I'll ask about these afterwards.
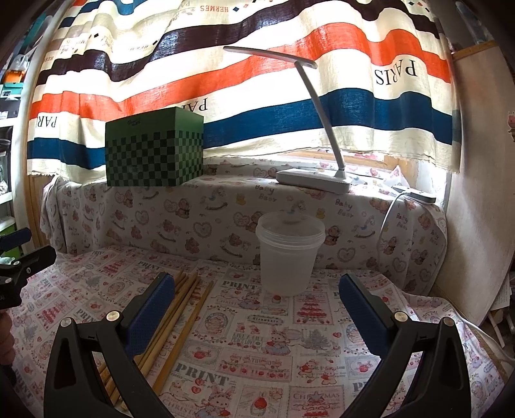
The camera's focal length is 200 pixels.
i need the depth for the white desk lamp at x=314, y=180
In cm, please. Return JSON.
{"result_cm": 30.7}
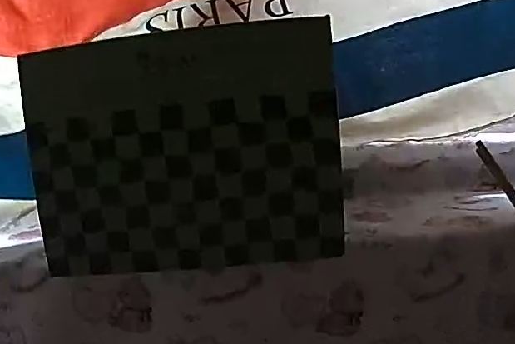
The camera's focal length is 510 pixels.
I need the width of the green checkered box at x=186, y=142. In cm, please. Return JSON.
{"result_cm": 17.3}
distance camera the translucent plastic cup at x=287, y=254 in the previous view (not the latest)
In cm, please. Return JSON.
{"result_cm": 24.0}
